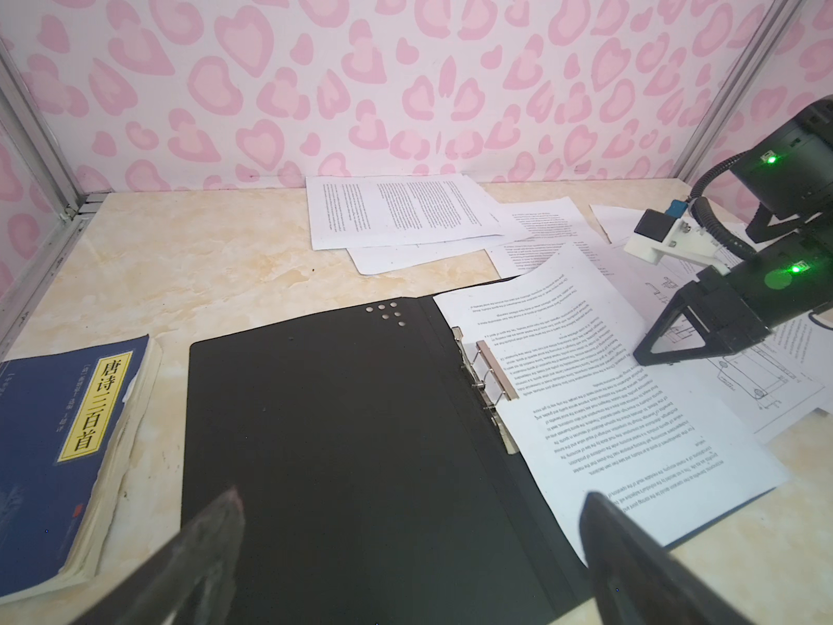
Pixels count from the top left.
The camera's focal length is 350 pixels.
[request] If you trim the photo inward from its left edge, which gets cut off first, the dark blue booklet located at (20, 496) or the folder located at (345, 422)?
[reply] The dark blue booklet.
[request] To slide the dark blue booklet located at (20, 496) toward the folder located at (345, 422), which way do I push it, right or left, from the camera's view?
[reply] Right.
